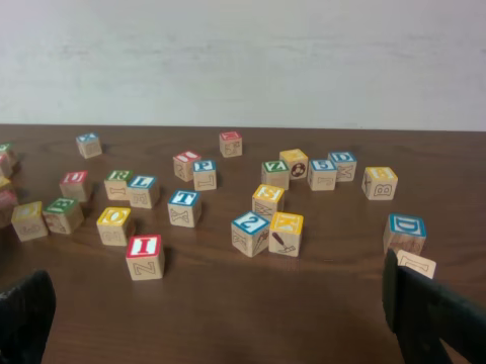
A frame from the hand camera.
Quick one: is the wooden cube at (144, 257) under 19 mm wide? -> no
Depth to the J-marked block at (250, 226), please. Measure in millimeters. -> 323 mm
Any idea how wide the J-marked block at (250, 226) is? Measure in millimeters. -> 35 mm
